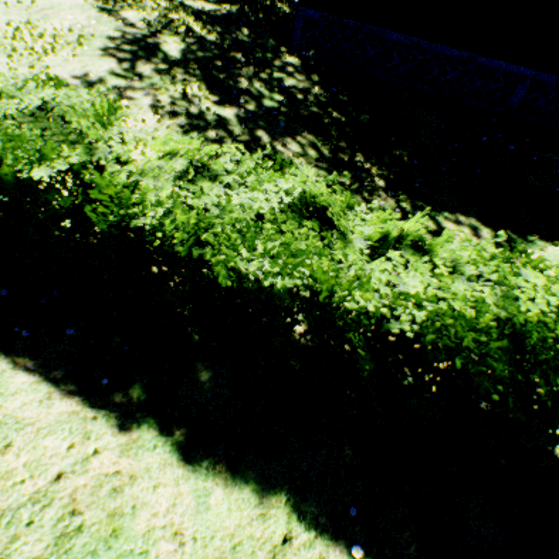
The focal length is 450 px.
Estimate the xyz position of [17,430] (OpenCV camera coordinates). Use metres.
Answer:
(-1.91, 1.08, 3.50)

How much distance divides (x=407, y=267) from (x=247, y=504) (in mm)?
2239

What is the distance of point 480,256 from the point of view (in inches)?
139

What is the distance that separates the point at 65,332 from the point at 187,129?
4.01 meters

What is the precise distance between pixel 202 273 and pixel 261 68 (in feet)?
23.5

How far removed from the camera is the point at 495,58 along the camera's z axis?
8.85 m

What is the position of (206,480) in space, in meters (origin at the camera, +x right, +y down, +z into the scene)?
(-0.57, 1.54, 3.76)

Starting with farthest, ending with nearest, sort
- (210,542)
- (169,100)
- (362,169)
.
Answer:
(169,100) > (362,169) > (210,542)

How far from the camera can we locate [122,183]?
361 cm

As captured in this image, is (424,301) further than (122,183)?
No

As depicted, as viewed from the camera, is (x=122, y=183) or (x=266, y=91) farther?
(x=266, y=91)

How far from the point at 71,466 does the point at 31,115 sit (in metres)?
3.13

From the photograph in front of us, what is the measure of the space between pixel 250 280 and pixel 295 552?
2019 mm

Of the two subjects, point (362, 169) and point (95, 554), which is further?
point (362, 169)

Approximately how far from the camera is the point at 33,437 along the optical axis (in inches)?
138

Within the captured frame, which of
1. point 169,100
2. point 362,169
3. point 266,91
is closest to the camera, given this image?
point 362,169

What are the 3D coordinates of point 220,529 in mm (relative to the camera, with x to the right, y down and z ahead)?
(-425, 1799, 3548)

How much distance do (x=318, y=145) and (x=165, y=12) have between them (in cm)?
616

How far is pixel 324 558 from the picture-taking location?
11.8ft

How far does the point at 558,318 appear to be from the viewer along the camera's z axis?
3.42m

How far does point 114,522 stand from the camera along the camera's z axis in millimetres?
3254

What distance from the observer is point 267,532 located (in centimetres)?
361

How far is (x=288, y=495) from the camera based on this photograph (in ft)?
12.7
